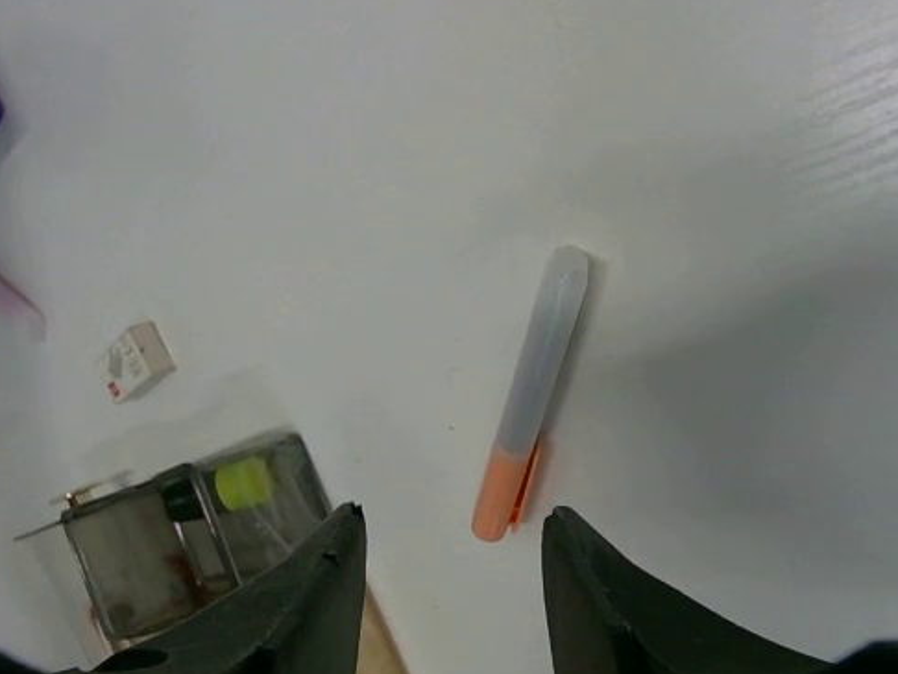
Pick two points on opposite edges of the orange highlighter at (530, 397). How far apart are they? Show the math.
Physical span ≈ 11.7 cm
Opposite edges: (488, 542), (574, 247)
Span in pixels = √((574 − 488)² + (542 − 247)²) = 307 px
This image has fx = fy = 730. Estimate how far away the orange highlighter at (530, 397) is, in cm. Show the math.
Depth = focal length × physical span ÷ span in pixels = 730 × 11.7 ÷ 307 = 27.8 cm
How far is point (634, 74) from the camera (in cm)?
21.7
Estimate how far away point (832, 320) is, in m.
0.207
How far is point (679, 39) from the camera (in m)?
0.206
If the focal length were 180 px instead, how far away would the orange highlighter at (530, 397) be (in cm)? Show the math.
Depth = focal length × physical span ÷ span in pixels = 180 × 11.7 ÷ 307 = 6.9 cm
